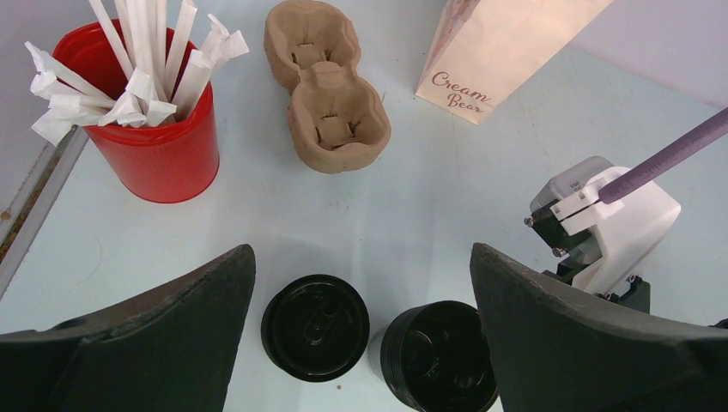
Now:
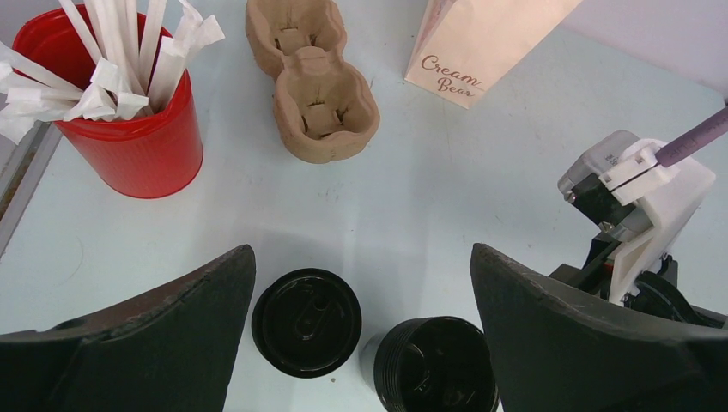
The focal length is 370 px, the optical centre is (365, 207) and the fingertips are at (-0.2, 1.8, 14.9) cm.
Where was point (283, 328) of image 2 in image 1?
[292, 332]
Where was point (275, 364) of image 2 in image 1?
[284, 368]
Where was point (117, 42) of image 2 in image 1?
[146, 54]
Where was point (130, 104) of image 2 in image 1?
[159, 111]
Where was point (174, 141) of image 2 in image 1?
[194, 148]
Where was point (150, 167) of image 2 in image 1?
[169, 173]
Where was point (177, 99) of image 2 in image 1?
[200, 108]
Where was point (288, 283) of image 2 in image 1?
[298, 289]
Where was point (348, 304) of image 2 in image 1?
[357, 311]
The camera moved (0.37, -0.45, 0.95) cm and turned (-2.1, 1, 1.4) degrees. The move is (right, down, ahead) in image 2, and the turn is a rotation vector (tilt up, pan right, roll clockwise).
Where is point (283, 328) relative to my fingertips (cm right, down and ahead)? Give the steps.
Same point in image 1: (292, 332)
Lens distortion: small
Corrected for the turn = (292, 332) rotated by (2.1, -1, -1.4) degrees = (289, 319)
Parallax in y = 319 - 328 = -9 px, too small to triangulate
Depth by eye ≈ 31.6 cm
Right of the camera = (x - centre x) · depth / focal length = (283 - 365) · 31.6 / 370 = -7.0 cm
Down from the camera = (y - centre y) · depth / focal length = (328 - 207) · 31.6 / 370 = 10.3 cm
From the fingertips = (right, down, depth) - fingertips = (-7.0, 10.3, 31.6) - (-0.2, 1.8, 14.9) = (-6.8, 8.5, 16.7) cm
Would closing now pinch that exact spot? no
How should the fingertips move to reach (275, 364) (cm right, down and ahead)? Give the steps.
Same point in image 1: (284, 368)
Lens distortion: small
Corrected for the turn = (284, 368) rotated by (2.1, -1, -1.4) degrees = (282, 355)
Parallax in y = 355 - 364 = -9 px, too small to triangulate
Depth by eye ≈ 29.4 cm
Right of the camera = (x - centre x) · depth / focal length = (275 - 365) · 29.4 / 370 = -7.2 cm
Down from the camera = (y - centre y) · depth / focal length = (364 - 207) · 29.4 / 370 = 12.5 cm
From the fingertips = (right, down, depth) - fingertips = (-7.2, 12.5, 29.4) - (-0.2, 1.8, 14.9) = (-7.0, 10.7, 14.5) cm
Would closing now pinch that exact spot? no
